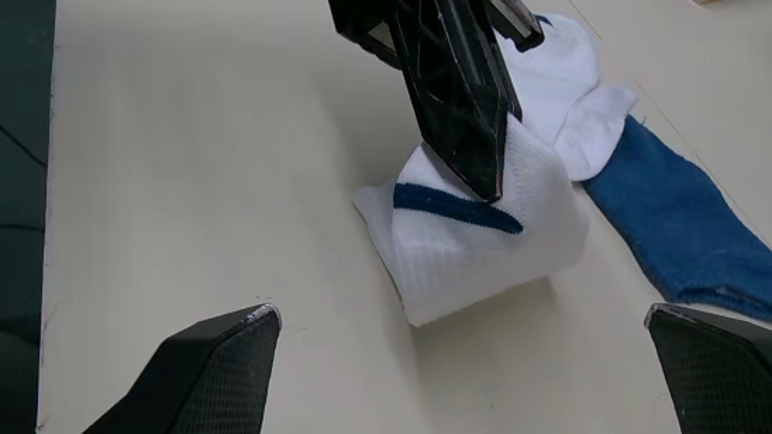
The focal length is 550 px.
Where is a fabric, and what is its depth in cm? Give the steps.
Location: (698, 254)
Edges: (614, 154), (756, 318)
Size in the image = sqrt((756 - 614)^2 + (318 - 154)^2) = 217 px
Actual size: about 12.4 cm
Depth = focal length * actual size / size in the image = 550 * 12.4 / 217 = 31.4 cm
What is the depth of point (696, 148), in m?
0.382
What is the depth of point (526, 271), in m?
0.194
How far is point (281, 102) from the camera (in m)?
0.314
